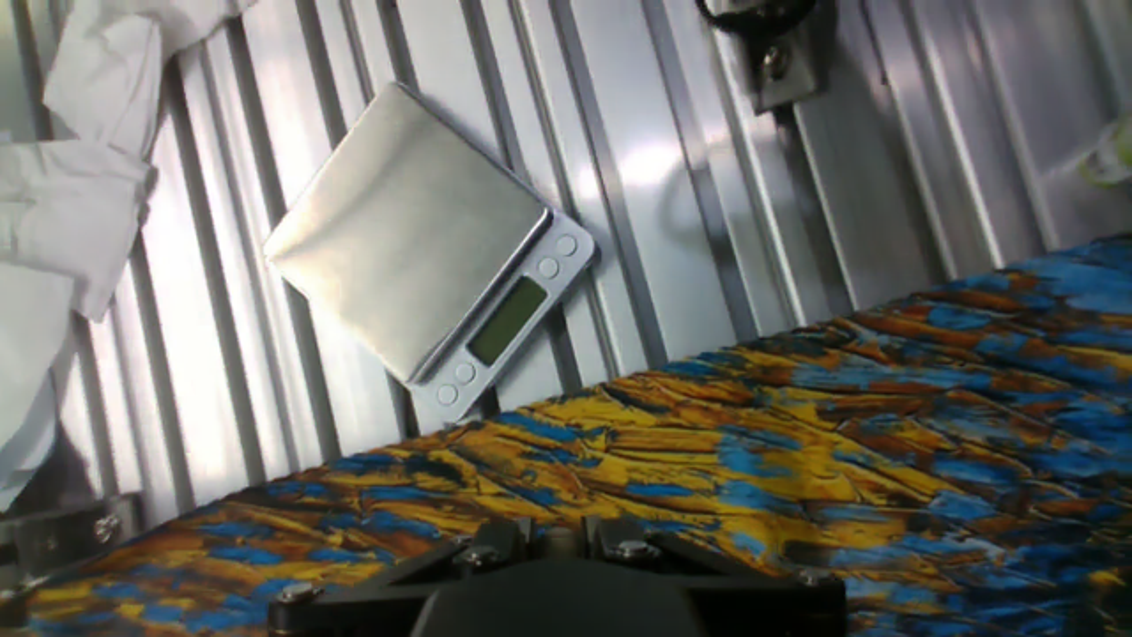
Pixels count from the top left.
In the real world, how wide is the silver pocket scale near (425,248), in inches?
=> 4.8 inches
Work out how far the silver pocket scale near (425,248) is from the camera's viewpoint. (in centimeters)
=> 35.4 centimeters
